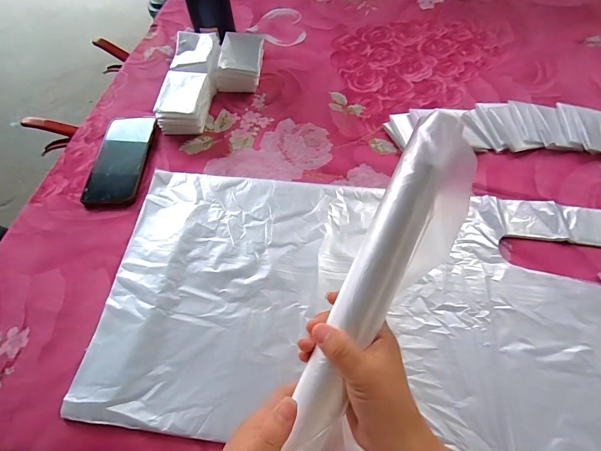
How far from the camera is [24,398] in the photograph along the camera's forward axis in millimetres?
337

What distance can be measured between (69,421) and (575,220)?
61.4cm

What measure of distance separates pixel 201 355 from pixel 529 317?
35.7 cm

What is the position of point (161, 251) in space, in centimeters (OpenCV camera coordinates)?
(-17.3, 3.2, 39.8)

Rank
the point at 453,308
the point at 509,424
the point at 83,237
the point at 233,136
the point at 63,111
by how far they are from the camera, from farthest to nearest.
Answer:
the point at 63,111, the point at 233,136, the point at 83,237, the point at 453,308, the point at 509,424

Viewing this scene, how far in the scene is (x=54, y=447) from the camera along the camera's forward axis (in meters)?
0.319

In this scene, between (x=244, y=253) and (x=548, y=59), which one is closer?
(x=244, y=253)

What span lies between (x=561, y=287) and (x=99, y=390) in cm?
51.3

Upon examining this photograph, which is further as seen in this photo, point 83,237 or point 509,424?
point 83,237

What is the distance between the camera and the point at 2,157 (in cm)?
130.4

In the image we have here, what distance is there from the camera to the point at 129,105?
543 mm

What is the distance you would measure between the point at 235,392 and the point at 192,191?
0.258 metres

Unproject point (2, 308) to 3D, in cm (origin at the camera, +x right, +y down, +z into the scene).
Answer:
(-34.9, 9.7, 37.6)

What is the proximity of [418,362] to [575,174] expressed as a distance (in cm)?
35.0

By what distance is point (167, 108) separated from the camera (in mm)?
455

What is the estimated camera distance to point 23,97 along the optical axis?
143.8cm

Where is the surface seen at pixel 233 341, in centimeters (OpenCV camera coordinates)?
(-7.2, 12.6, 34.9)

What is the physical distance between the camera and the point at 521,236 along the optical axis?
0.397 m

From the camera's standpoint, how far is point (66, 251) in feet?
1.342

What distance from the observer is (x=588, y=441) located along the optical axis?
11.57 inches

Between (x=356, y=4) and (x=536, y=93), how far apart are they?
0.383m

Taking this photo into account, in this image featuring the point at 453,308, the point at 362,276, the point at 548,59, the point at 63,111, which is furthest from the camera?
the point at 63,111

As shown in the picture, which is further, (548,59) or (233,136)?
(548,59)
